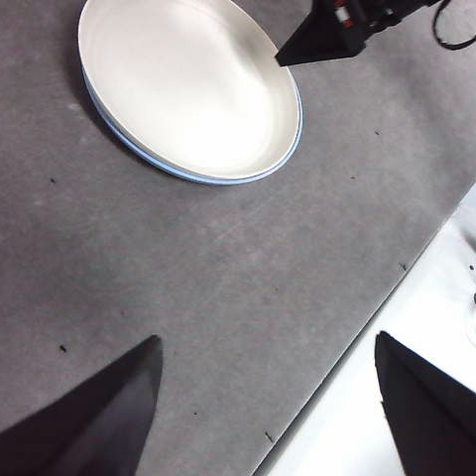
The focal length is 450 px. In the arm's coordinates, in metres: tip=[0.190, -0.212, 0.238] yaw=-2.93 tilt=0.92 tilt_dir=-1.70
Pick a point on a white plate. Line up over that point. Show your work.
White plate: pixel (186, 81)
Where the gripper would land: (141, 426)
Error right in the image: about 0.000 m
Error up in the image: about 0.296 m
Image right, in the arm's axes = (cos(yaw), sin(yaw)) = (cos(-2.93), sin(-2.93)) = (-0.978, -0.210)
Image up, in the arm's axes = (-sin(yaw), cos(yaw)) = (0.210, -0.978)
Move = error right * image right + error up * image up = 0.000 * (-0.978, -0.210) + 0.296 * (0.210, -0.978) = (0.062, -0.289) m
Target = tip + move = (0.190, -0.212) + (0.062, -0.289) = (0.252, -0.501) m
Length of the move = sqrt(0.062^2 + (-0.289)^2) = 0.296 m
Lined up before moving (within 0.02 m)? 0.296 >= 0.02, so no
